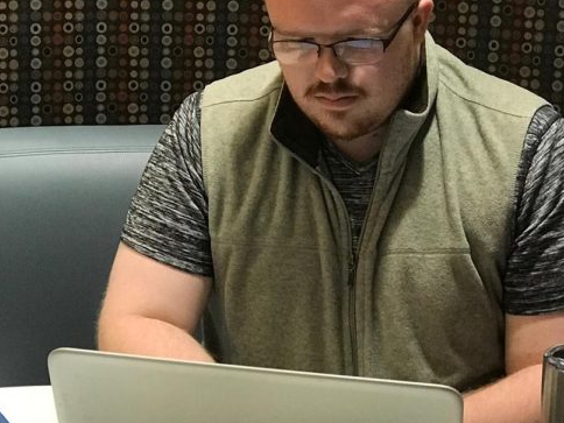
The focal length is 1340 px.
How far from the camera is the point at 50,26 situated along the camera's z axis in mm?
2558

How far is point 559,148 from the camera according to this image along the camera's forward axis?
1.73 metres

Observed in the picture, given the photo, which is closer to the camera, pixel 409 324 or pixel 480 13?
pixel 409 324

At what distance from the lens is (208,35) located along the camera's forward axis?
261 centimetres

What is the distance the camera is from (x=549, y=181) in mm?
1708

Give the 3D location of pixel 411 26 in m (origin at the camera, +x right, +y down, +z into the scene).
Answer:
(0.16, -0.23, 1.69)

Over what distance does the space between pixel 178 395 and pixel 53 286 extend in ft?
4.12

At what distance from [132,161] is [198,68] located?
0.32 m

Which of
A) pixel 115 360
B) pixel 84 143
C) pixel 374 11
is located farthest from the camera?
pixel 84 143

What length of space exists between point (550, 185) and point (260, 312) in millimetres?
413

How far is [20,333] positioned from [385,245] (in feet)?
3.01

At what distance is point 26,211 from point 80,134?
21 centimetres

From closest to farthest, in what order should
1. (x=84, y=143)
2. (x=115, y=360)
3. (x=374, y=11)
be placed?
(x=115, y=360)
(x=374, y=11)
(x=84, y=143)

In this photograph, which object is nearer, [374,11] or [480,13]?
[374,11]

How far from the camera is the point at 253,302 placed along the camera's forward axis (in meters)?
1.80

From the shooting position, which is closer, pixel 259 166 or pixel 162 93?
pixel 259 166

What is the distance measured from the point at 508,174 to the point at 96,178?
2.92 feet

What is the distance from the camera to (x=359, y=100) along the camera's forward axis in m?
1.65

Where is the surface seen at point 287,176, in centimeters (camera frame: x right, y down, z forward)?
(1, -5, 175)

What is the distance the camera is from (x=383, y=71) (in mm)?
1657

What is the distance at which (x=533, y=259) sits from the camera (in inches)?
67.1

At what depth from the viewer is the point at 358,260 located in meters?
1.72

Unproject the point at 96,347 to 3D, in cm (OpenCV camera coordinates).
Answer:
(-32, 23, 229)
